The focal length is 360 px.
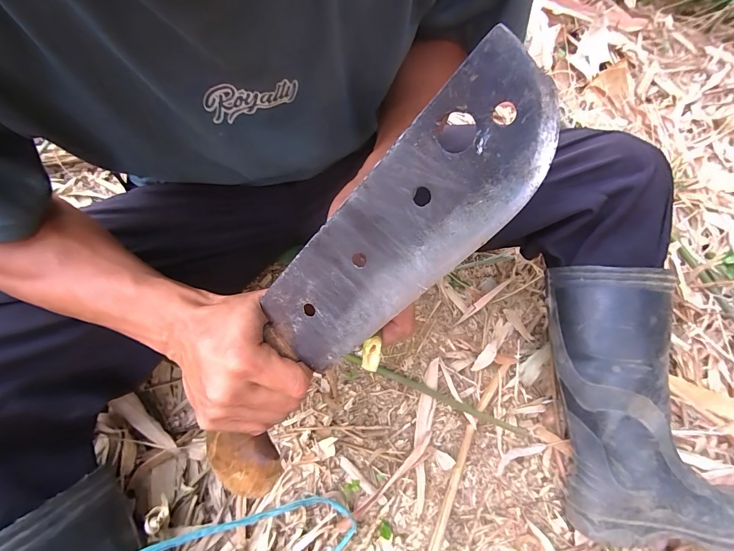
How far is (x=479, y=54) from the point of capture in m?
0.161

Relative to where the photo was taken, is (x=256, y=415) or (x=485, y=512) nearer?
(x=256, y=415)

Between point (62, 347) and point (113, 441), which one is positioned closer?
point (62, 347)

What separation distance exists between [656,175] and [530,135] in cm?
39.8

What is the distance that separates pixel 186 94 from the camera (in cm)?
23.4

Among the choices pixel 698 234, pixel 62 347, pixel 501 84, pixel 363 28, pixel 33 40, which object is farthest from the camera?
pixel 698 234

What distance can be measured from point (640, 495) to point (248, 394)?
511 millimetres

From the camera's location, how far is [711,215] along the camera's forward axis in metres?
0.752

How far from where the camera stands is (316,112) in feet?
0.943

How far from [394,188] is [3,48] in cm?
21.6

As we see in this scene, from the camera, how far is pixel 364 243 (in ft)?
0.691

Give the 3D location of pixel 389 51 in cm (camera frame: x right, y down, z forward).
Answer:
(1.7, -17.2, 27.3)

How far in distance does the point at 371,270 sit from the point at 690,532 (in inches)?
21.98

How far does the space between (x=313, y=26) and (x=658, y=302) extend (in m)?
0.513

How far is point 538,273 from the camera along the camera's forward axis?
0.665 m

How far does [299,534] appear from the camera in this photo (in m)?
0.419

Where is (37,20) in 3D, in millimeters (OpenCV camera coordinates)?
(-163, -126, 176)

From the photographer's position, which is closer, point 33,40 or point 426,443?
point 33,40

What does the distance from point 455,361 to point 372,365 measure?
1.187 feet

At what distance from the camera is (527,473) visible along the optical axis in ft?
1.701

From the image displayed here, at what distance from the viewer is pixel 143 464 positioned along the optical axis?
1.390ft

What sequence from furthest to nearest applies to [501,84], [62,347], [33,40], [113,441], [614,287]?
[614,287] > [113,441] > [62,347] > [33,40] > [501,84]

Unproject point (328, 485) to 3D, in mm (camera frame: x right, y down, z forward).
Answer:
(-47, 261, 441)
